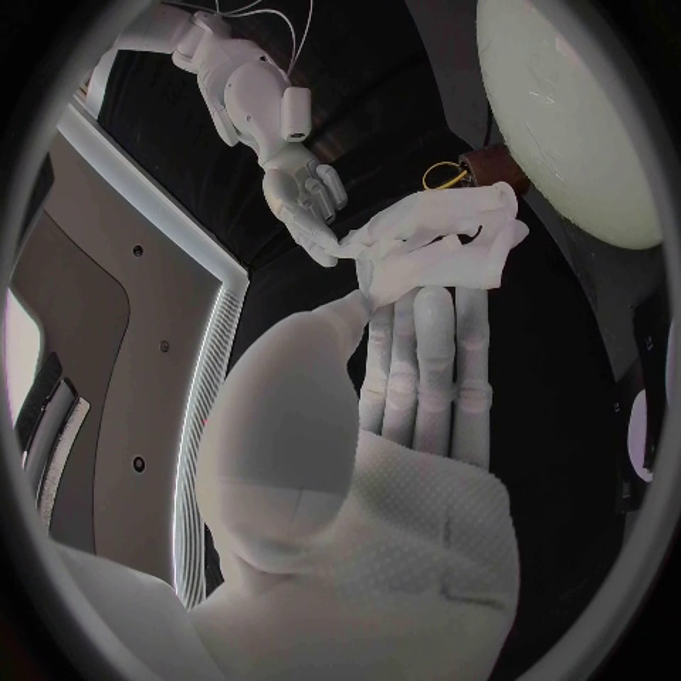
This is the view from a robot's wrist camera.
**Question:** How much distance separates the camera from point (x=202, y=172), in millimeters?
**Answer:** 799 mm

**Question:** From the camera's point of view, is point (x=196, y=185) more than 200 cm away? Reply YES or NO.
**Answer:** NO

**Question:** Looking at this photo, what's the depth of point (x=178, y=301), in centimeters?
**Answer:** 94.9 cm

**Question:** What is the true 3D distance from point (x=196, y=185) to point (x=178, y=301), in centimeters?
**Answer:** 61.1 cm

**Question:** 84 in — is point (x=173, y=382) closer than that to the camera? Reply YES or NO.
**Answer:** YES

